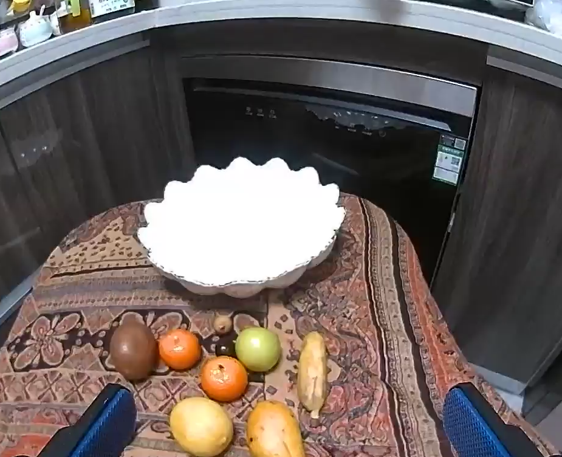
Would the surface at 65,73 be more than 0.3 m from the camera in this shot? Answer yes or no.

Yes

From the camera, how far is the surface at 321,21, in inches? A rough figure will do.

22

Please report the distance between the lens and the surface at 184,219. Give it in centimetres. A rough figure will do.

57

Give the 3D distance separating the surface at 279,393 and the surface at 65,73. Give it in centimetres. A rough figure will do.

63

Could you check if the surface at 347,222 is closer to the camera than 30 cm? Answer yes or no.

No

